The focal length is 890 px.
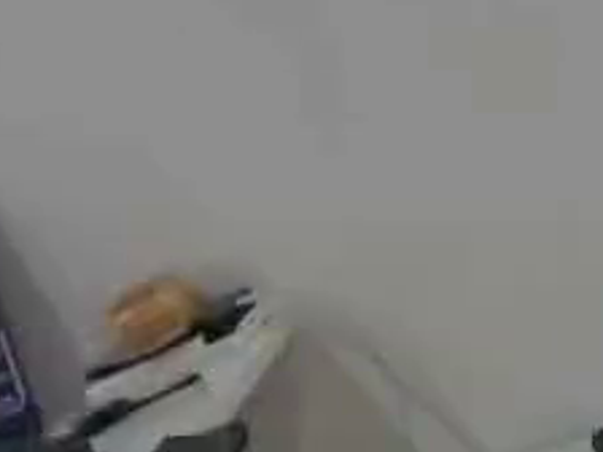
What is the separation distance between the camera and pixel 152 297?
2.467ft

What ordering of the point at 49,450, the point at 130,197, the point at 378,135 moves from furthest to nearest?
the point at 130,197 → the point at 378,135 → the point at 49,450

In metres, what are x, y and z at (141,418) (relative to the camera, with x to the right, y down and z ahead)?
(-0.122, 0.149, 0.702)

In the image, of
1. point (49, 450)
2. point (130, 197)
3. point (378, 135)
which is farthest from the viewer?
point (130, 197)

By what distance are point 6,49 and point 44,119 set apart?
0.227ft

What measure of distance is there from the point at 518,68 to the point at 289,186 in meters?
0.22

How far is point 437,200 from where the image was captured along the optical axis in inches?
28.87

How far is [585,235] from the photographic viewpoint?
2.307ft

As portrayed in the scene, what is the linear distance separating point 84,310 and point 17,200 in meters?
0.12

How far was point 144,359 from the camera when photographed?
30.43 inches

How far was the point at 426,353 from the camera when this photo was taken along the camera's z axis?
0.78m

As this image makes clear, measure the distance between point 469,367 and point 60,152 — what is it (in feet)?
1.37

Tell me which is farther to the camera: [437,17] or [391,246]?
[391,246]

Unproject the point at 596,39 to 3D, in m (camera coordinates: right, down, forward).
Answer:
(0.225, -0.142, 0.655)

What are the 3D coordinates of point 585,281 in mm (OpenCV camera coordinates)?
(235, 45, 714)

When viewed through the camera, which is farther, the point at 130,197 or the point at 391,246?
the point at 130,197

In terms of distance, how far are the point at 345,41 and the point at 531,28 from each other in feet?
0.49

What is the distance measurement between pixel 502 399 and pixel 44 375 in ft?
1.47

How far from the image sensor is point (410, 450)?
0.81 meters

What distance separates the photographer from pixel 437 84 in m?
0.70

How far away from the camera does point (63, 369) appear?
894 mm

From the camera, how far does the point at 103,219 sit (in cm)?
83.6
